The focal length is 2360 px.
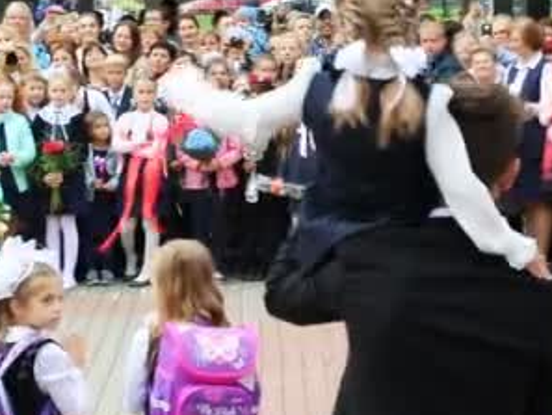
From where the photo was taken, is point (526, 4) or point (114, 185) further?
point (526, 4)

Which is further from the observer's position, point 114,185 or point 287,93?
point 114,185

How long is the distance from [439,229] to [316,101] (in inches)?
16.9

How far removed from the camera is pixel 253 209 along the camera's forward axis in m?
17.8

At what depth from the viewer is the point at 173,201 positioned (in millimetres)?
17681

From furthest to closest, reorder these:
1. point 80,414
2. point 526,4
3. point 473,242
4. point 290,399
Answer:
1. point 526,4
2. point 290,399
3. point 80,414
4. point 473,242

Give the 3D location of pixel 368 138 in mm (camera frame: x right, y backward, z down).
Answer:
(206, -5225, -152)

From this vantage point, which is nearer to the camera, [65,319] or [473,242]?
[473,242]

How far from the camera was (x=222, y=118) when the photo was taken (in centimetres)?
562

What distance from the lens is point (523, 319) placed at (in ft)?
17.0

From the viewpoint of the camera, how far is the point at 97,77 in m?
18.0

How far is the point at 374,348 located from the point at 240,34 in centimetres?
1464

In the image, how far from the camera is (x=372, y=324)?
519cm

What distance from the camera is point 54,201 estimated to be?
685 inches

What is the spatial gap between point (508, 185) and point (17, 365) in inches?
104

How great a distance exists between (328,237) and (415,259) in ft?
0.74

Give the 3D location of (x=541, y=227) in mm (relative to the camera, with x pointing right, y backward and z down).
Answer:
(1963, -17402, 151)

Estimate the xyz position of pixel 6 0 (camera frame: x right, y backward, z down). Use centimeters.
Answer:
(-388, -3402, -297)

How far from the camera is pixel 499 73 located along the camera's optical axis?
1694cm

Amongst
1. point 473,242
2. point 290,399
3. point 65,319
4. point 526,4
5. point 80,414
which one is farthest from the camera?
point 526,4

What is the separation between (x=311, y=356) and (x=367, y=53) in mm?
8851

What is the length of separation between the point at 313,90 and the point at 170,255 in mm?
2701

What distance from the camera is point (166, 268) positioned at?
8.03m
